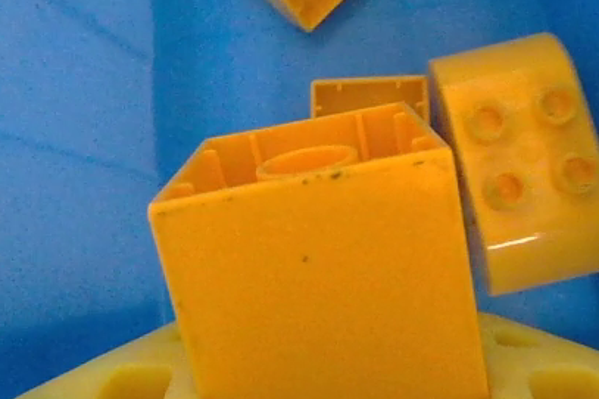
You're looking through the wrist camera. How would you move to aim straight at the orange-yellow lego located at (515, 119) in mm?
38 millimetres to the right / 16 millimetres up

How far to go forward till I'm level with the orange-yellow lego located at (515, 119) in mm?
roughly 53 millimetres

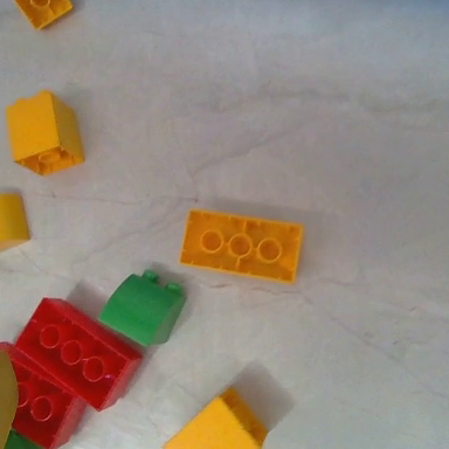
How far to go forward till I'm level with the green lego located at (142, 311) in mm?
roughly 124 millimetres

